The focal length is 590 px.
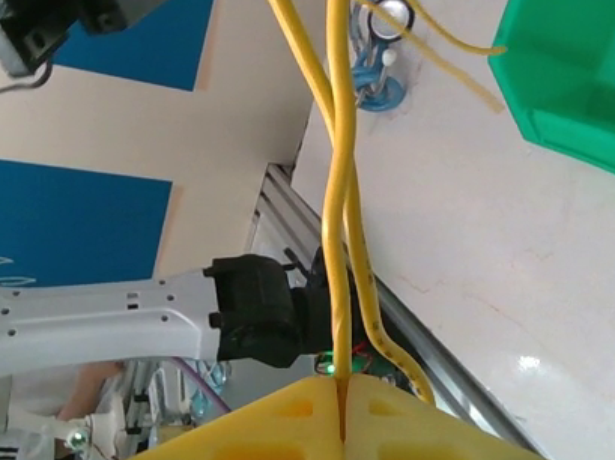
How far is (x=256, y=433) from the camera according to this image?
0.243ft

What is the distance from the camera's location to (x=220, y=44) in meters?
0.72

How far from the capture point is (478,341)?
0.42m

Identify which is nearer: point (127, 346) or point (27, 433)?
point (127, 346)

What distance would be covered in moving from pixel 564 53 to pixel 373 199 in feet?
0.87

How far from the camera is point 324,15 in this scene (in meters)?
0.76

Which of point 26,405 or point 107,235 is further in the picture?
point 26,405

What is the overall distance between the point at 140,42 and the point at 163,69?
4.0cm

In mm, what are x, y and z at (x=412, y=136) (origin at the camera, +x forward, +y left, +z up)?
(521, -94, 84)

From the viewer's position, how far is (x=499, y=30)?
1.053ft

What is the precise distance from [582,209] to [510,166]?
0.232 ft

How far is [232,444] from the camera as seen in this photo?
0.07 metres

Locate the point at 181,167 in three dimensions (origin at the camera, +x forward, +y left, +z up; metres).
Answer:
(0.779, 0.165, 0.082)

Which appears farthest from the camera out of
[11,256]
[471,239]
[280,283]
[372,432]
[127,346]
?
[11,256]

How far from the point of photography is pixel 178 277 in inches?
19.65

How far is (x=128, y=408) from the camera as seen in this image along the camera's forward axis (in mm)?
1357

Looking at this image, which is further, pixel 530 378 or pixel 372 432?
pixel 530 378

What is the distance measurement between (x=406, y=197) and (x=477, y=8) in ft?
0.56

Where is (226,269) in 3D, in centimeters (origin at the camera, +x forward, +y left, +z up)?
(50.6, 6.8, -3.3)

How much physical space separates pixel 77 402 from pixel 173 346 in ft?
3.46

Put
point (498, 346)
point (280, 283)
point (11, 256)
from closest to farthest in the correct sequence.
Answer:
point (498, 346), point (280, 283), point (11, 256)

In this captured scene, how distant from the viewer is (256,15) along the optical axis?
72.0 centimetres

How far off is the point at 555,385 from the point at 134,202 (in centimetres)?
57.7
